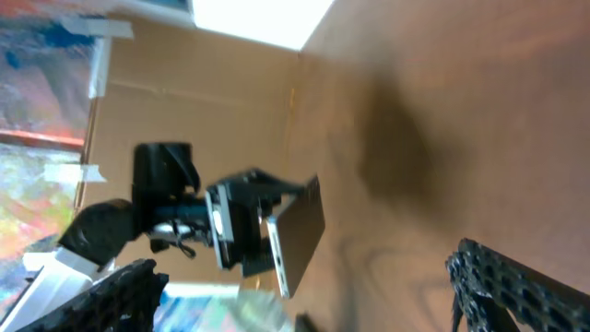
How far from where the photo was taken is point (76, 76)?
0.838 meters

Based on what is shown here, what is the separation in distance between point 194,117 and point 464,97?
0.796 meters

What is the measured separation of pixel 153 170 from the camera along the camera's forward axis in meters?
0.359

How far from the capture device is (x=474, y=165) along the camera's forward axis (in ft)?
0.863

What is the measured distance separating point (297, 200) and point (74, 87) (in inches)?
33.89

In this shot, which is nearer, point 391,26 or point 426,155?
point 426,155

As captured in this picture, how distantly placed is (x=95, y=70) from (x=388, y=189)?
0.885 metres

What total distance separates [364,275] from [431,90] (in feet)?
0.853

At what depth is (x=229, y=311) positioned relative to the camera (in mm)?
919

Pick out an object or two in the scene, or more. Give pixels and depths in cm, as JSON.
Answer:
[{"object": "phone", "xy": [300, 234], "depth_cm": 29.9}]

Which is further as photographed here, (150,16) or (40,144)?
(150,16)

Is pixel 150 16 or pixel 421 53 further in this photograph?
pixel 150 16

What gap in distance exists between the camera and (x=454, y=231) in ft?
0.905

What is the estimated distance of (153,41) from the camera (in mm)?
892

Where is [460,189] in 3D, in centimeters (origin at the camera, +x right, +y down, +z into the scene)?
(15.5, 2.3, 27.5)

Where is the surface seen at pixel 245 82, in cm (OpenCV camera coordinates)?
(-15.0, -26.5, 96.5)

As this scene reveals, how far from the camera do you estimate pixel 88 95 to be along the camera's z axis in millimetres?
847

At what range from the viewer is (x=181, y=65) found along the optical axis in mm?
913
